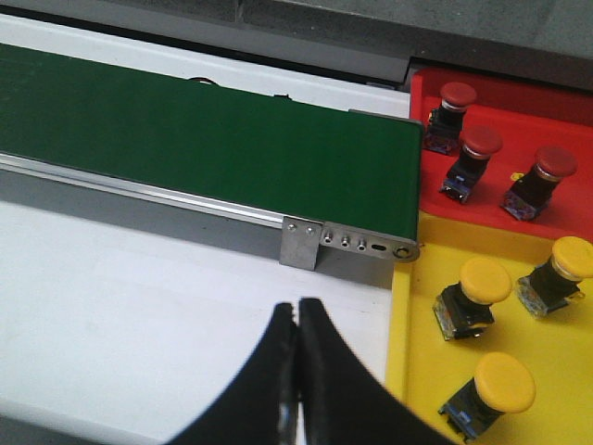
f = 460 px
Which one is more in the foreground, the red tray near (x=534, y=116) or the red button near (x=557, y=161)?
red button
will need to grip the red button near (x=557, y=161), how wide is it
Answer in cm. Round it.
4
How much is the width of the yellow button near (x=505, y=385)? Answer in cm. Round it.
4
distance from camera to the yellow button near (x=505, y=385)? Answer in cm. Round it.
29
